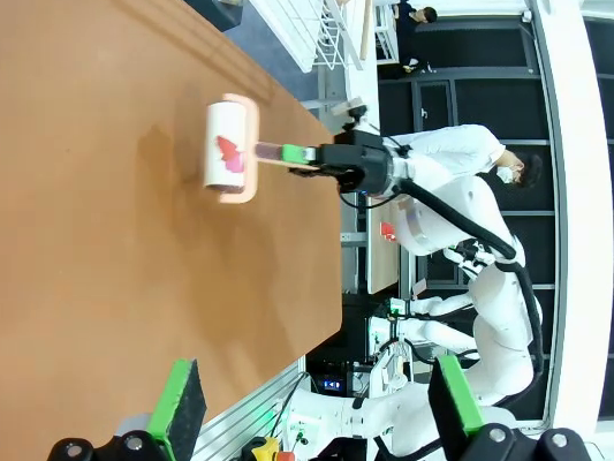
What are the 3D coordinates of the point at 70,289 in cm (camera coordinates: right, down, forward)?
(-21.8, 5.2, 34.0)

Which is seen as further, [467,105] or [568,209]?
[467,105]

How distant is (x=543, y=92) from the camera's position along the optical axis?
12.656ft

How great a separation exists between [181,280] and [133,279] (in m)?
0.093

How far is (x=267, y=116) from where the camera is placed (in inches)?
30.89

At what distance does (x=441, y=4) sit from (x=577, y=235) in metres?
2.879

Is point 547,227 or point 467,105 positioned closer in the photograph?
point 547,227

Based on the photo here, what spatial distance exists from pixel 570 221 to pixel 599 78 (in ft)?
5.340

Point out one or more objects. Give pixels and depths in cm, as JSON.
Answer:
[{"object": "roller", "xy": [229, 152], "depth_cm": 47.4}]

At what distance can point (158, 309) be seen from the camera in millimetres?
464

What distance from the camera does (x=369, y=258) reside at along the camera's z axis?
6.618 ft

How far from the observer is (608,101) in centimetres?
342.7

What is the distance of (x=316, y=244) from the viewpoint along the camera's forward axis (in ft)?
3.434

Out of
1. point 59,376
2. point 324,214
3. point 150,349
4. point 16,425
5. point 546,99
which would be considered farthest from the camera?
point 546,99

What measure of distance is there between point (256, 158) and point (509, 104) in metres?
4.325

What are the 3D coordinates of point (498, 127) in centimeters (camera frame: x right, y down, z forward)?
(202.2, -111.4, 403.6)

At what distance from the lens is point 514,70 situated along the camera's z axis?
3.965m

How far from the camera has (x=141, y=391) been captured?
42.0 cm
